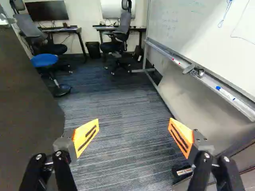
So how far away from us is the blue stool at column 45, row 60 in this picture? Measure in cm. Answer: Close to 120.6 cm.
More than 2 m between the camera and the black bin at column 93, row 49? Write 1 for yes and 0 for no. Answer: 1
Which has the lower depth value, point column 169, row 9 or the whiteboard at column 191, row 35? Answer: It looks like the whiteboard at column 191, row 35 is nearer.
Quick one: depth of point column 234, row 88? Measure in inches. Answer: It's roughly 21.2 in from the lens.
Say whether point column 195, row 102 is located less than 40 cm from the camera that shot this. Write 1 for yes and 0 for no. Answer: 0
